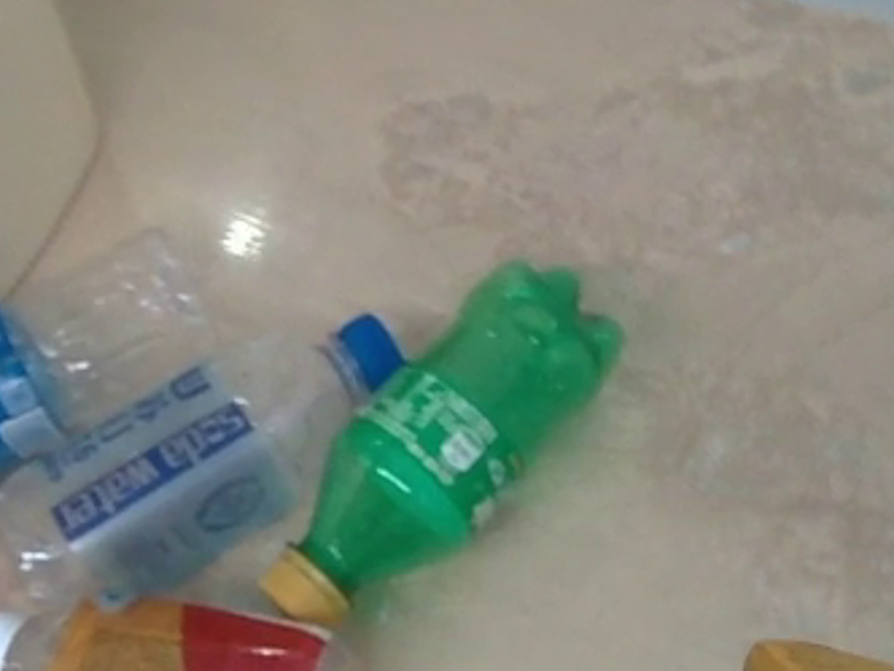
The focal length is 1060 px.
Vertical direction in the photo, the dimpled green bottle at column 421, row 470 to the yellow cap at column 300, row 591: down.
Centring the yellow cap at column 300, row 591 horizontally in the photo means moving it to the right.
